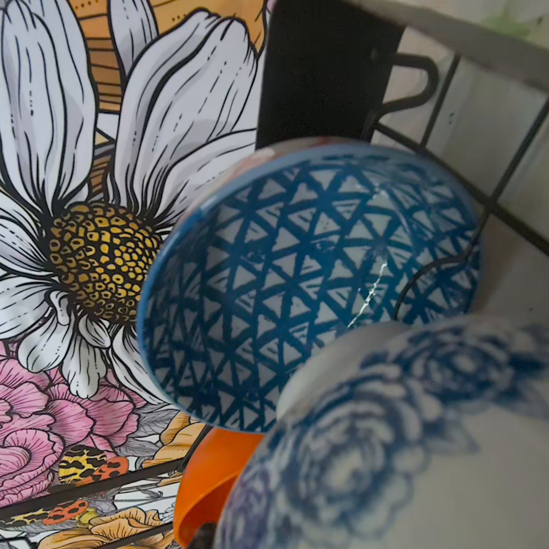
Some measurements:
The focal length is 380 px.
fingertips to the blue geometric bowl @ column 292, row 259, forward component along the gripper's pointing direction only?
Approx. 3.2 inches

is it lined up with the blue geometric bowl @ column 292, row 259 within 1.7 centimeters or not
No

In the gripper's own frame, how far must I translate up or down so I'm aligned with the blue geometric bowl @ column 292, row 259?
1.7 inches up

